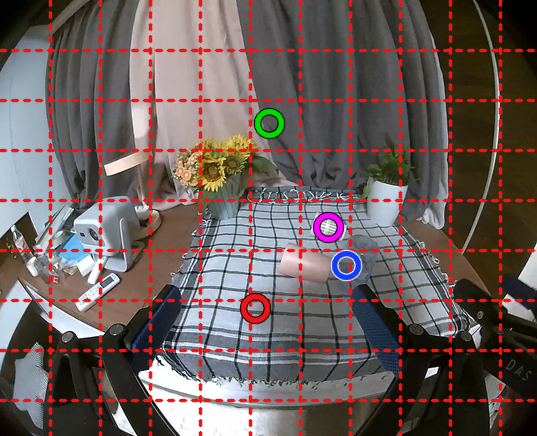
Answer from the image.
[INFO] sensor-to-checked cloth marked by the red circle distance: 15.6 in.
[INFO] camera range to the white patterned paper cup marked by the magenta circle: 21.5 in.
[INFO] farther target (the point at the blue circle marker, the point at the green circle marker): The point at the green circle marker.
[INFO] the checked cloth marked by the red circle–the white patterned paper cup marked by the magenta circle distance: 11.6 in.
